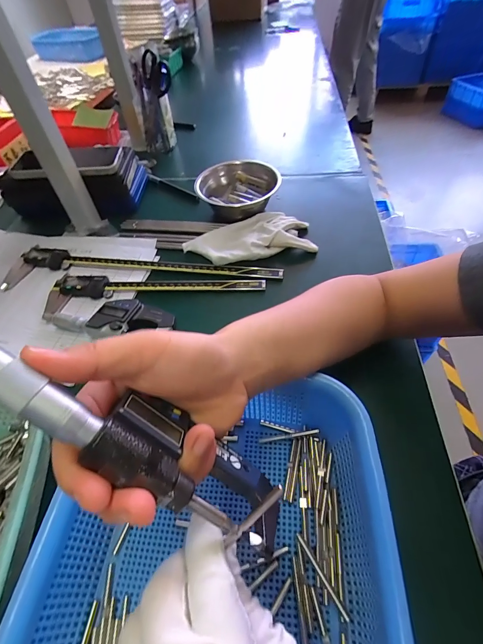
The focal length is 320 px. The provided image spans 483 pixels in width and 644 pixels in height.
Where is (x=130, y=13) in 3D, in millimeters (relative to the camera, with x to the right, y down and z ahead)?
(-383, -1063, 1110)

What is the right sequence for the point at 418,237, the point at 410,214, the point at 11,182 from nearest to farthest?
the point at 11,182 < the point at 418,237 < the point at 410,214

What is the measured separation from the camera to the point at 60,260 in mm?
460

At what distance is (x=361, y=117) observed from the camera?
2.076m

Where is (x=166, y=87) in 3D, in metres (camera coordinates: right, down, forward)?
(-0.128, -0.403, 0.554)

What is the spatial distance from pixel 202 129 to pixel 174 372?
3.494ft

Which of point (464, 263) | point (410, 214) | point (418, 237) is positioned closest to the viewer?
point (464, 263)

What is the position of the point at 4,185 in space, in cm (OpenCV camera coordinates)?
(-34.8, -20.0, 47.3)

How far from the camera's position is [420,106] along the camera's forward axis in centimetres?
211.5

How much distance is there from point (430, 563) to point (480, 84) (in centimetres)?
262.3

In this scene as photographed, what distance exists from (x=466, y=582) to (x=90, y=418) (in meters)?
0.418

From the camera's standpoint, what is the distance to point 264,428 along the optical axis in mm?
297

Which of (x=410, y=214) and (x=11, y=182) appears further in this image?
(x=410, y=214)

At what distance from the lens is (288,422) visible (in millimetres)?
297

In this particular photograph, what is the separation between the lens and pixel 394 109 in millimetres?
2136

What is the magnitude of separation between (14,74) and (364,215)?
1.507ft

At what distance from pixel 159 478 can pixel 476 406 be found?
1.032 metres

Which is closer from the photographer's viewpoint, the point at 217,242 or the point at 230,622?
the point at 230,622

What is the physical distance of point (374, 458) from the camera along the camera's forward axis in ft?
0.713

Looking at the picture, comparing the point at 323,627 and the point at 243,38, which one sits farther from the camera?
the point at 243,38

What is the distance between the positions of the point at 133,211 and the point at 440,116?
94.03 inches

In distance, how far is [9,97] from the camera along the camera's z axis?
35.2cm

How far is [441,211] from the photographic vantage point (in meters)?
1.711
